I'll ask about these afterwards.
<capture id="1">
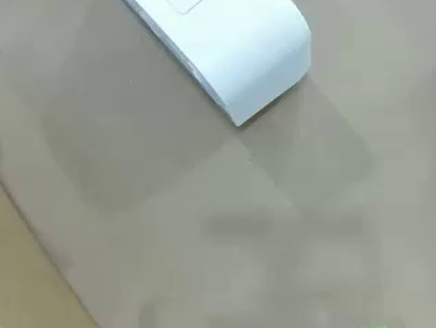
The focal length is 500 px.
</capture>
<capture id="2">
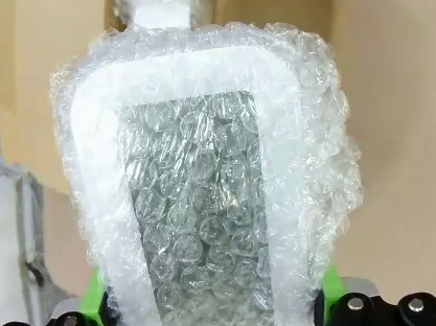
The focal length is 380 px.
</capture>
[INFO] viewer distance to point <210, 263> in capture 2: 4.5 in.
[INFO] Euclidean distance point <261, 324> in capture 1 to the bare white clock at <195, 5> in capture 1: 6.0 in.
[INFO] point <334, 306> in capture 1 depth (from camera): 9.3 in.
